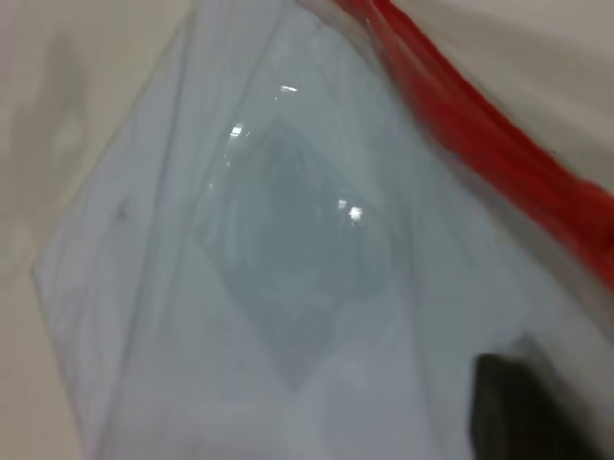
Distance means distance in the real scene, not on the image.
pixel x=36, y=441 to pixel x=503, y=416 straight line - 27.6 centimeters
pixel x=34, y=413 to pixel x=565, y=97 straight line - 29.2 centimeters
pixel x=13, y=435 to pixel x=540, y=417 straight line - 30.7 centimeters
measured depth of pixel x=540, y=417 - 9.6 centimeters
